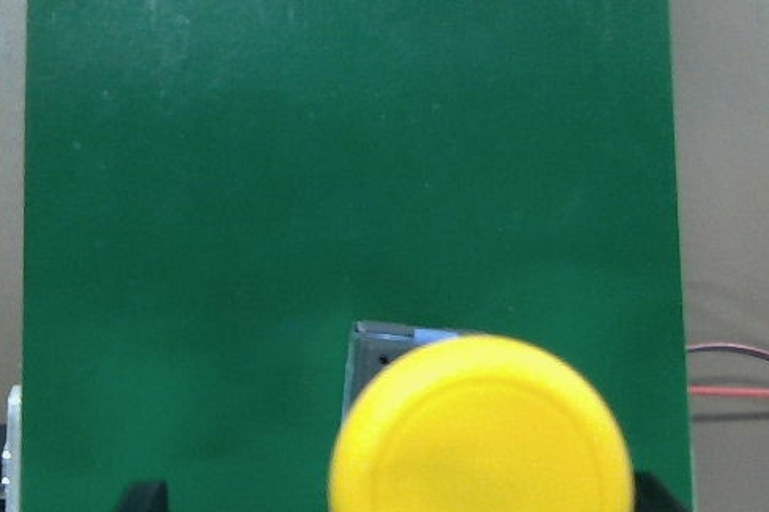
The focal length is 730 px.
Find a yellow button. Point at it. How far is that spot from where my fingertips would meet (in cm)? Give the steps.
Where the fingertips would meet: at (387, 493), depth ≈ 16.0 cm
Yellow button: at (481, 481), depth ≈ 12.6 cm
Forward = object depth - fingertip depth = 12.6 - 16.0 = -3.4 cm
Right of the fingertips ≈ 1.4 cm
Down from the fingertips ≈ -1.4 cm
Distance = √(forward² + right² + down²) = √((-3.4)² + 1.4² + (-1.4)²) = 3.9 cm
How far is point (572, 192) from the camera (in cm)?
16.4
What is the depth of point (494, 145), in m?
0.164
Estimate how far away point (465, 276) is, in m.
0.162
